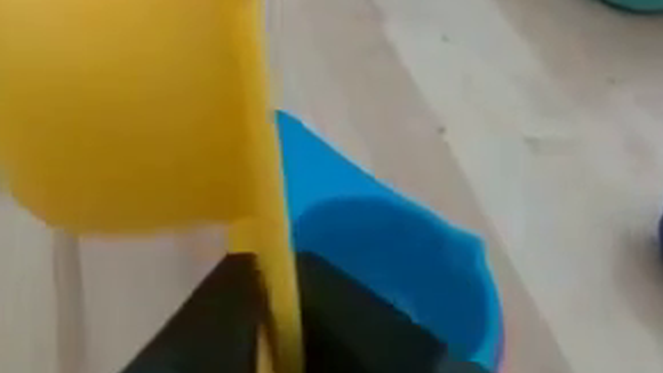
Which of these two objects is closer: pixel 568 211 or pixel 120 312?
pixel 120 312

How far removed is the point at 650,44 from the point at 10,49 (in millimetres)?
485

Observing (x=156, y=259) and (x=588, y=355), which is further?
(x=588, y=355)

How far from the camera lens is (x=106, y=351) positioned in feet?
0.816

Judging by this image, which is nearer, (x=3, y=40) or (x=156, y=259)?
(x=3, y=40)

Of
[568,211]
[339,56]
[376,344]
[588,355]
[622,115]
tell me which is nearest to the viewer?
[376,344]

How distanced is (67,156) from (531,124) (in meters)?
0.350

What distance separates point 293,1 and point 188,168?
35.8 cm

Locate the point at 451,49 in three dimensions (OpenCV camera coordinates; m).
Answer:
(0.066, -0.079, 0.439)

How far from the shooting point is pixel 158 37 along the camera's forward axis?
8.2 cm

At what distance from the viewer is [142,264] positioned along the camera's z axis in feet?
0.912

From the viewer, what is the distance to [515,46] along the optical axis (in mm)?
458

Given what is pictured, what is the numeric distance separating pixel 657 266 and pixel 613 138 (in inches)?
3.36

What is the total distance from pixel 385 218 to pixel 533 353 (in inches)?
3.79

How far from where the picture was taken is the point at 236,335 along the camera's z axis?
3.03 inches

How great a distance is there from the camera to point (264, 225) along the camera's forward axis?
86 mm

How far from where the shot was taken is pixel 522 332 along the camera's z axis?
1.020 ft

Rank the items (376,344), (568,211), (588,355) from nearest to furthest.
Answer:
(376,344), (588,355), (568,211)

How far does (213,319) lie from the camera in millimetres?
80

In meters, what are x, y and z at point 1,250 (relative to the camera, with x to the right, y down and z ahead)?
(-0.124, 0.025, 0.262)

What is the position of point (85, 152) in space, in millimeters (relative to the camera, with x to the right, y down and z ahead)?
(-30, -4, 88)

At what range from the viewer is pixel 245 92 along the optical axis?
85 mm

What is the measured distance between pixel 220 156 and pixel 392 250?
0.169 m
